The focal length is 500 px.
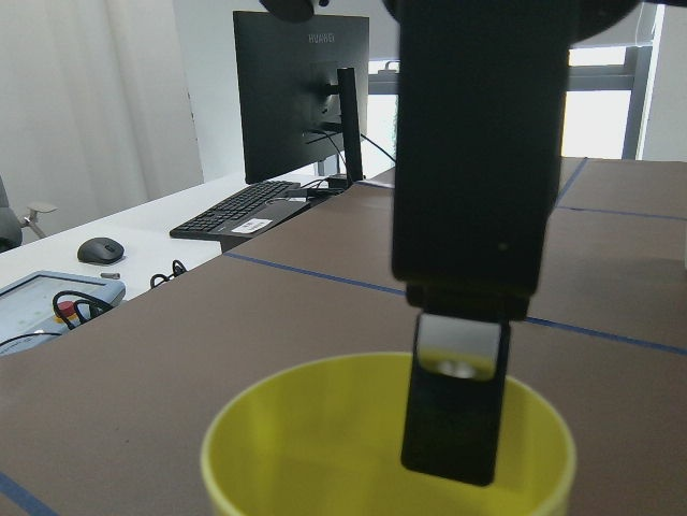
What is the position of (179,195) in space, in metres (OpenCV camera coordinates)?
(-0.474, -0.188, 1.443)

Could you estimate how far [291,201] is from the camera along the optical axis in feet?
3.621

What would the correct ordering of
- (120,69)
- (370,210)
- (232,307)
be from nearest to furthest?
(232,307) → (370,210) → (120,69)

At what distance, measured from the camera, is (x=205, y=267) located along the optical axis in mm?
712

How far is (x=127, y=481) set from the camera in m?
0.364

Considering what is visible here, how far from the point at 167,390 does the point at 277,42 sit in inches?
28.68

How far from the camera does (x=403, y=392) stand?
6.33 inches

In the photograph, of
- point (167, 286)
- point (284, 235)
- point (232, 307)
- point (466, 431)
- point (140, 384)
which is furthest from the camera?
point (284, 235)

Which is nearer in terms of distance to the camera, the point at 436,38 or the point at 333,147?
the point at 436,38

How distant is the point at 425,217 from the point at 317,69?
1.047 metres

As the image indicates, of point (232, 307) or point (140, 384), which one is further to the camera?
point (232, 307)

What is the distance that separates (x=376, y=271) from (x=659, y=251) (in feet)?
1.249

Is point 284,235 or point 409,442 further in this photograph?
point 284,235

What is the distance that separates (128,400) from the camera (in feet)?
1.471

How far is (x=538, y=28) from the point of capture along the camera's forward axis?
97mm

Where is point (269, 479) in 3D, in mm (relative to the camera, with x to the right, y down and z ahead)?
(-21, 63, 143)

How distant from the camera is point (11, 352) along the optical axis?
2.169ft

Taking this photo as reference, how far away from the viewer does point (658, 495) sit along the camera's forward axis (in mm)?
323

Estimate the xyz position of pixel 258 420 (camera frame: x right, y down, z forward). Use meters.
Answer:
(-0.025, 0.046, 0.144)

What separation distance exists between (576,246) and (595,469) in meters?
0.413

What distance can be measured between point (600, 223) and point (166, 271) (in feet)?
2.495

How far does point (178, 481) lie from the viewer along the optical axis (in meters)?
0.360

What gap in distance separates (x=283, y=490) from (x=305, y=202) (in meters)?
0.963
